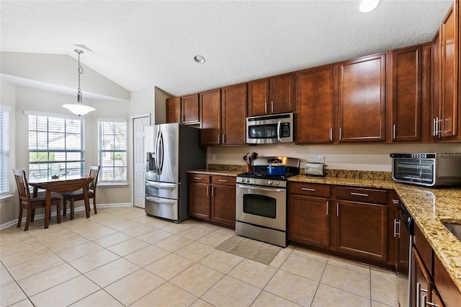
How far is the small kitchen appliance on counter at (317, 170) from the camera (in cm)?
298.0
